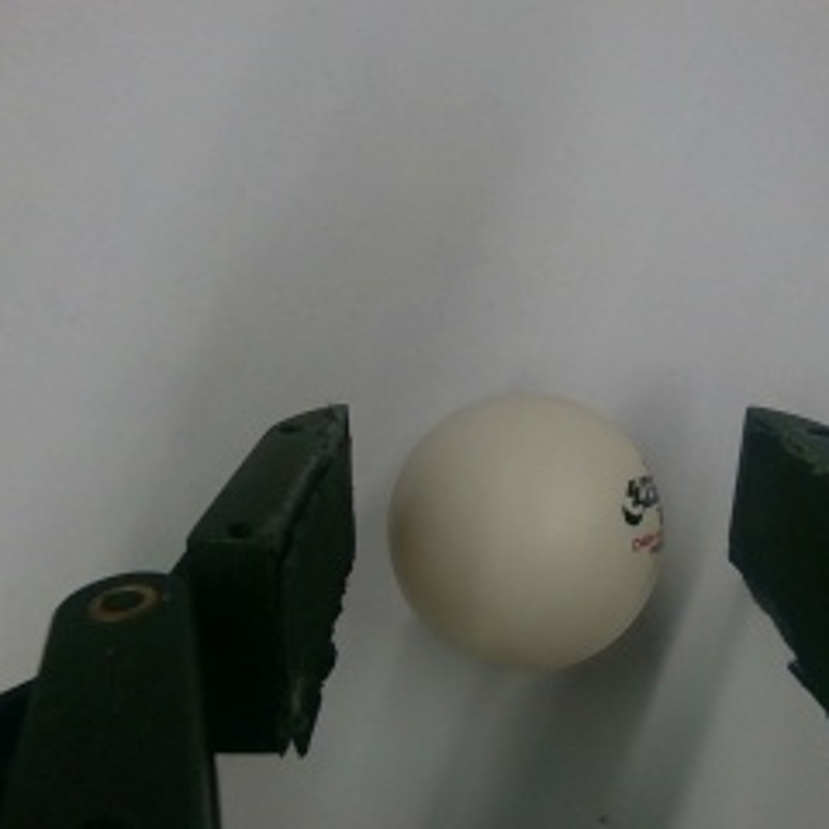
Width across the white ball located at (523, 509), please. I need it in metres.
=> 0.038 metres
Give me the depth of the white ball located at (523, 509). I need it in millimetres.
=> 99 millimetres
